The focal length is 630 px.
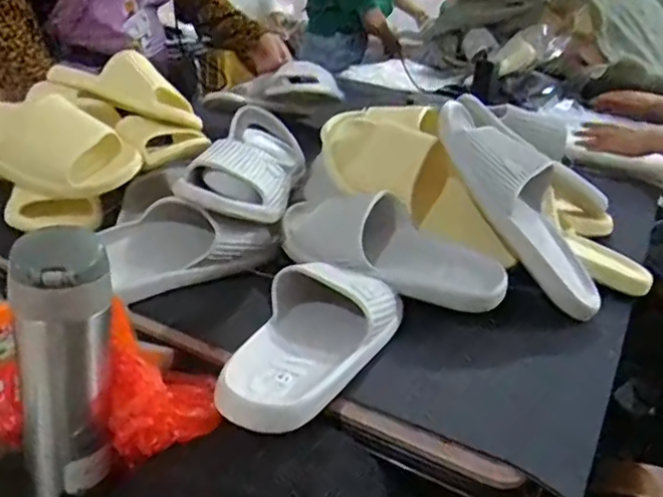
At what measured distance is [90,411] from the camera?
48.7 centimetres

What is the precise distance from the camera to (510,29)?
6.312 ft

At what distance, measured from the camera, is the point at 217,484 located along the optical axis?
1.630ft

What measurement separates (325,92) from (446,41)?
1279 mm

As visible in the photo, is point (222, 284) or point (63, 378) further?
point (222, 284)

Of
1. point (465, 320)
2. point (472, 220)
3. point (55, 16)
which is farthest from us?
point (55, 16)

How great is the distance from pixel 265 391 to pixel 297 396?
0.082 feet

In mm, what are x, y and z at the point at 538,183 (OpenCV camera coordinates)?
(244, -77, 728)

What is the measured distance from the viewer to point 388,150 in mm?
695

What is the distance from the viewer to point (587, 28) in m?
1.802

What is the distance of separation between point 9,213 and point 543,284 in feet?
2.047

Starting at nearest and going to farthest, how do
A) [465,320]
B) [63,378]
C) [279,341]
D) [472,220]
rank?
1. [63,378]
2. [279,341]
3. [465,320]
4. [472,220]

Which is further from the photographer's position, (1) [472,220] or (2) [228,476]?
(1) [472,220]

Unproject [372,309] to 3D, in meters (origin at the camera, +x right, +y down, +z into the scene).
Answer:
(0.037, 0.056, 0.572)

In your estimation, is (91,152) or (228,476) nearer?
(228,476)

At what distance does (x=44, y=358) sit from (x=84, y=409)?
5.2cm

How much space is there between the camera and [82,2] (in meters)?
1.146

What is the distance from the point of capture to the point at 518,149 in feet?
2.294

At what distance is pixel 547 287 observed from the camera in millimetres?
655

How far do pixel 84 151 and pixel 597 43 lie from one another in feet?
5.033

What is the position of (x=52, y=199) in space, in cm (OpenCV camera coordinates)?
(-32.7, -5.8, 75.3)

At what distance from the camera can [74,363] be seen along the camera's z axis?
1.530 ft

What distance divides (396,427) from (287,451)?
0.088 metres
